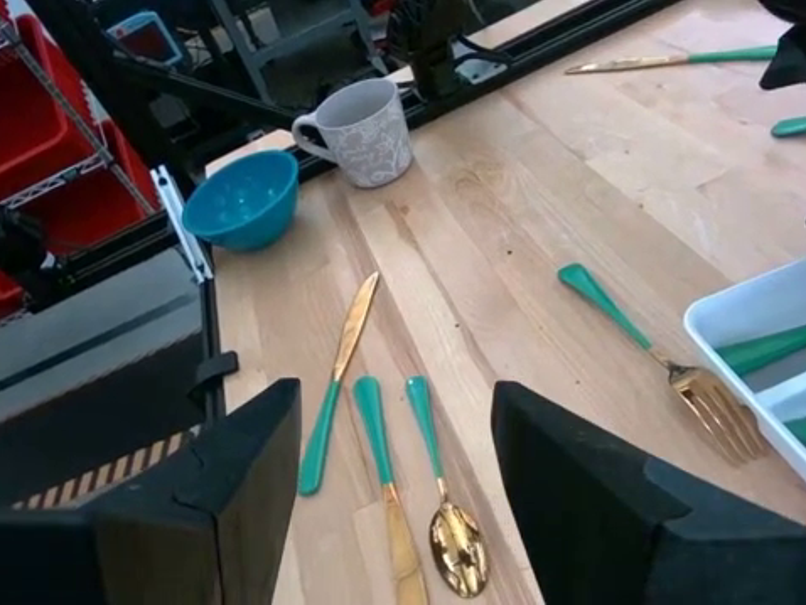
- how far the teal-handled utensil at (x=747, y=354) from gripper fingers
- 0.354 meters
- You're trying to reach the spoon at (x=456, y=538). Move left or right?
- Right
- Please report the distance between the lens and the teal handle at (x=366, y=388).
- 0.463 meters
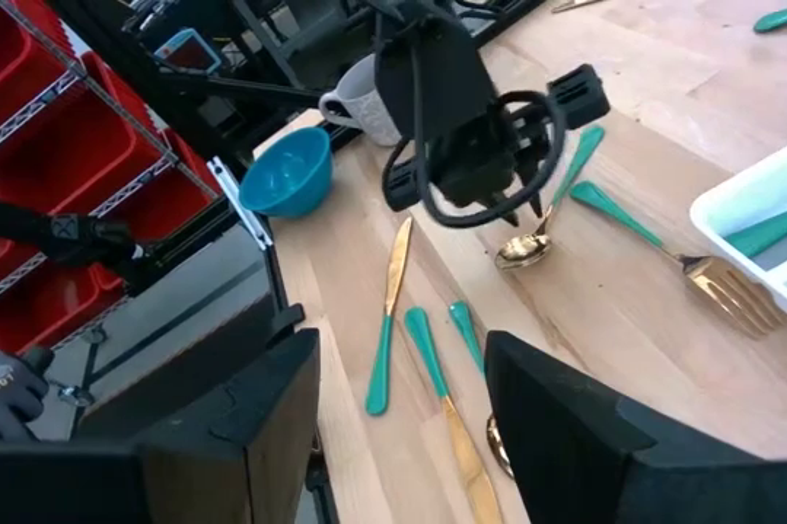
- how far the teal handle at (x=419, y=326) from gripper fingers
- 0.350 meters
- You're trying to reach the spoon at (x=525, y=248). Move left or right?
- Right
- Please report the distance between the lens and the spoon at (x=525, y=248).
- 0.424 meters
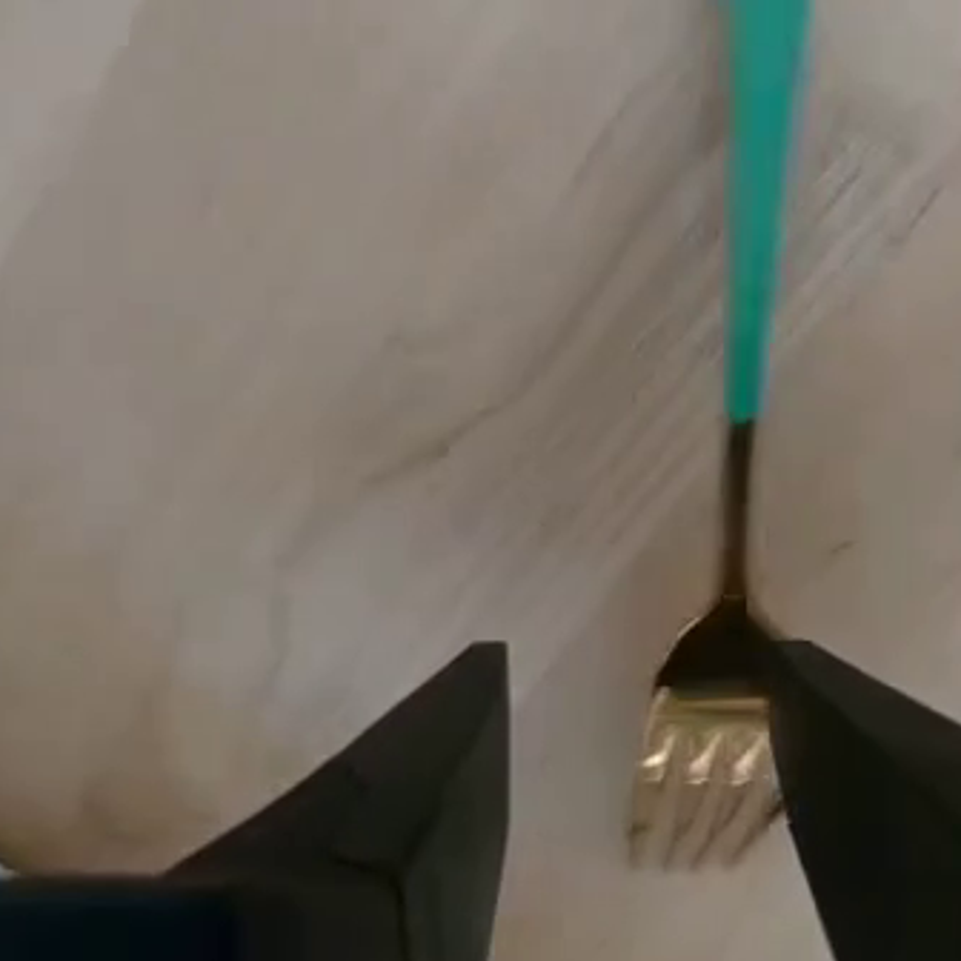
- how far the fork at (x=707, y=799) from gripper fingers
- 0.049 meters
